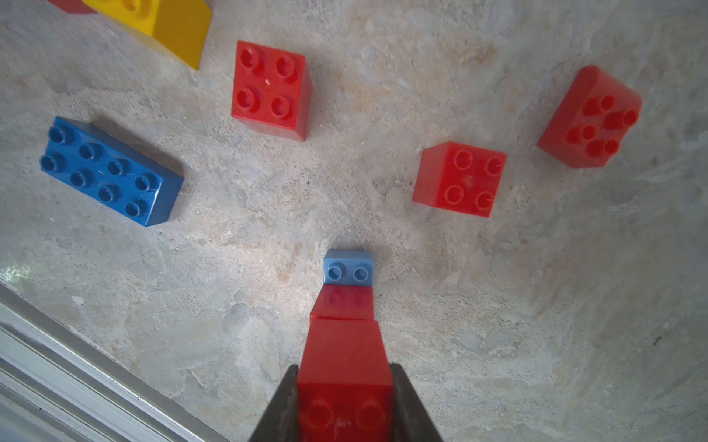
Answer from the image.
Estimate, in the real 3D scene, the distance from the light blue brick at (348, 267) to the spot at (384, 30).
Around 13.5 cm

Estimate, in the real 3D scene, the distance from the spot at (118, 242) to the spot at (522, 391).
Around 32.2 cm

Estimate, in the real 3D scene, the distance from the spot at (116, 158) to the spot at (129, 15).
Around 6.8 cm

